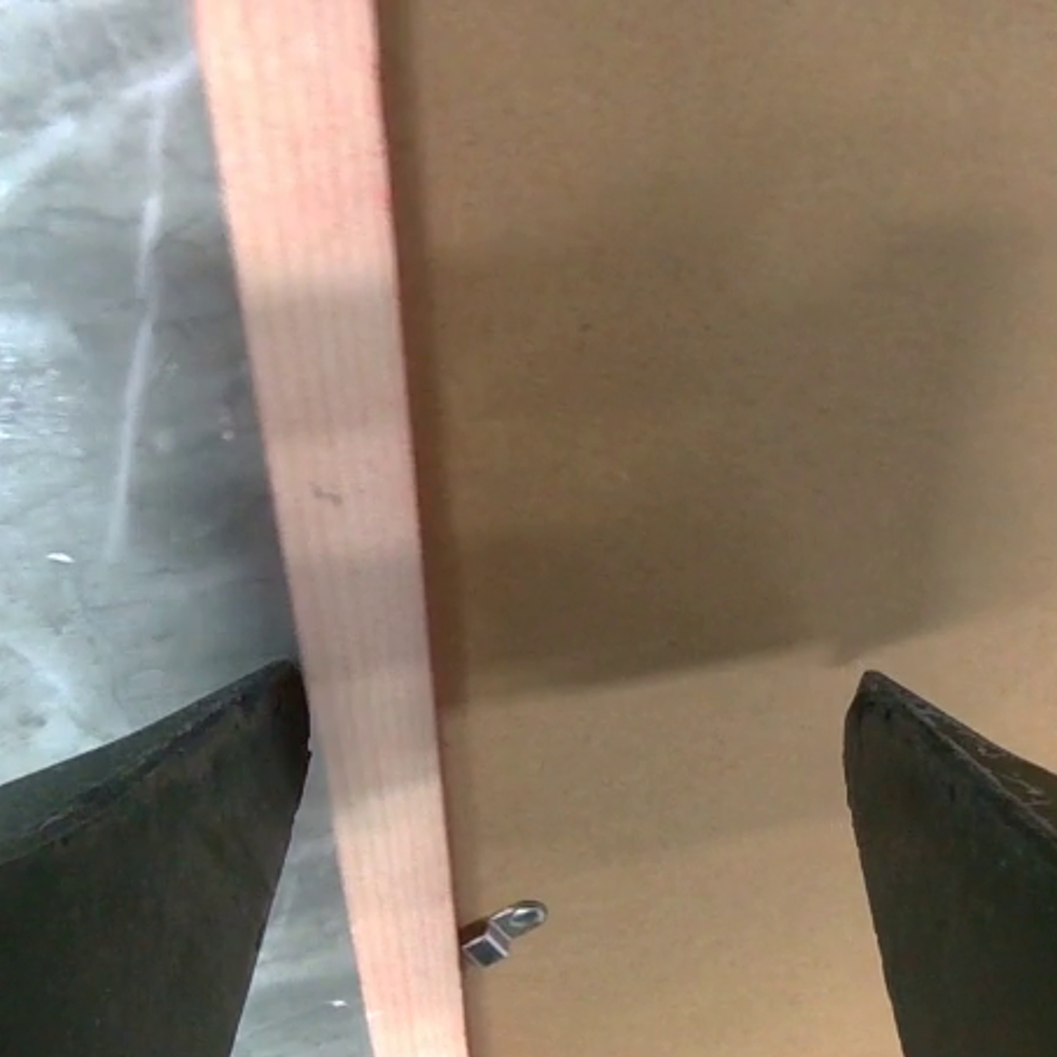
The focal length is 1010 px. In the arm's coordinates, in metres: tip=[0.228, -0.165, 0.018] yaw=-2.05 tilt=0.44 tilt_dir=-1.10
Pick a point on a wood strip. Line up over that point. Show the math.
Wood strip: at (285, 47)
Spot straight below the gripper: (565, 661)
Gap right in the picture ≈ -0.028 m
Gap up in the picture ≈ 0.085 m
Picture right, in the arm's axes = (cos(yaw), sin(yaw)) = (cos(-2.05), sin(-2.05)) = (-0.461, -0.887)
Picture up, in the arm's axes = (-sin(yaw), cos(yaw)) = (0.887, -0.461)
Move = gap right · picture right + gap up · picture up = -0.028 · (-0.461, -0.887) + 0.085 · (0.887, -0.461) = (0.088, -0.014) m
Target = tip + move = (0.228, -0.165) + (0.088, -0.014) = (0.316, -0.179) m
Distance to move = √(0.088² + (-0.014)²) = 0.089 m
Lined up already (within 0.02 m)? 0.089 ≥ 0.02, so no
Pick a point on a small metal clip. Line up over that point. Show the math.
Small metal clip: at (484, 939)
Spot straight below the gripper: (565, 661)
Gap right in the picture ≈ -0.016 m
Gap up in the picture ≈ -0.059 m
Picture right, in the arm's axes = (cos(yaw), sin(yaw)) = (cos(-2.05), sin(-2.05)) = (-0.461, -0.887)
Picture up, in the arm's axes = (-sin(yaw), cos(yaw)) = (0.887, -0.461)
Move = gap right · picture right + gap up · picture up = -0.016 · (-0.461, -0.887) + (-0.059) · (0.887, -0.461) = (-0.045, 0.041) m
Target = tip + move = (0.228, -0.165) + (-0.045, 0.041) = (0.183, -0.124) m
Distance to move = √((-0.045)² + 0.041²) = 0.061 m
Lined up already (within 0.02 m)? 0.061 ≥ 0.02, so no
